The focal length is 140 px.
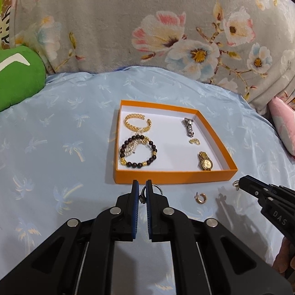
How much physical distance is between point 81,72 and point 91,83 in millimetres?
111

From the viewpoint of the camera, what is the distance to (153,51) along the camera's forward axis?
1.402 feet

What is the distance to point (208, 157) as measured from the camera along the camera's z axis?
0.268 meters

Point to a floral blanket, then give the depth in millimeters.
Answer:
(164,34), 367 millimeters

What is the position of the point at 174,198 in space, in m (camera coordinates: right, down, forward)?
(0.039, 0.073, 0.187)

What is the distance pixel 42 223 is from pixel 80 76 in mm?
476

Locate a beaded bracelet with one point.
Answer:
(138,154)

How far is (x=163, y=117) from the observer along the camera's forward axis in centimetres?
34.5

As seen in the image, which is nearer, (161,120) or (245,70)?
(161,120)

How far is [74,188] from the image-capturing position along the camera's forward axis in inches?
6.59

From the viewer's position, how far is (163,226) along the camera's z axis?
0.071 m

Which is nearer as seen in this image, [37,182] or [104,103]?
[37,182]

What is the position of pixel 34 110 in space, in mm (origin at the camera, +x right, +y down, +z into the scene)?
(-300, -100, 275)

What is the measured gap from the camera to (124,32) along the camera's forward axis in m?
0.354

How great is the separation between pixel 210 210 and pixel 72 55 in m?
0.618

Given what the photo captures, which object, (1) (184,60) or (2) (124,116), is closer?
(2) (124,116)

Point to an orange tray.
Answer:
[174,177]

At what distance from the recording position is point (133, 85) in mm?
424

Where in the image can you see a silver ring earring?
[156, 188]

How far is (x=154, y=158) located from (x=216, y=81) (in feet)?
1.757

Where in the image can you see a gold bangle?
[137, 122]

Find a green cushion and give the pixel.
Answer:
(3, 79)

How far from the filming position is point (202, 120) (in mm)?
333
